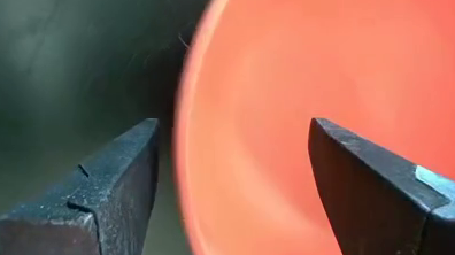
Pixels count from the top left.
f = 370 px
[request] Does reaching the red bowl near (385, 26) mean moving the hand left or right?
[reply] right
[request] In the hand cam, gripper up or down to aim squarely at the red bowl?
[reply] up
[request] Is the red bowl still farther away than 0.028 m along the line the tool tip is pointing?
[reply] yes
